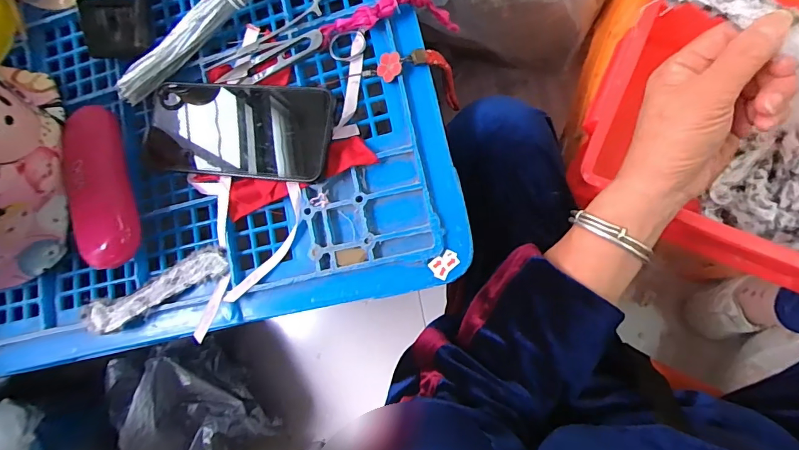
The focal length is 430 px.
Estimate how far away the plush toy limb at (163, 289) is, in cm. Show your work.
Edge pixels: (86, 325), (226, 256)
True size: about 13.4 cm
Size in the image = sqrt((226 - 86)^2 + (325 - 256)^2) = 156 px
Distance = focal length * true size / size in the image = 430 * 13.4 / 156 = 36.9 cm
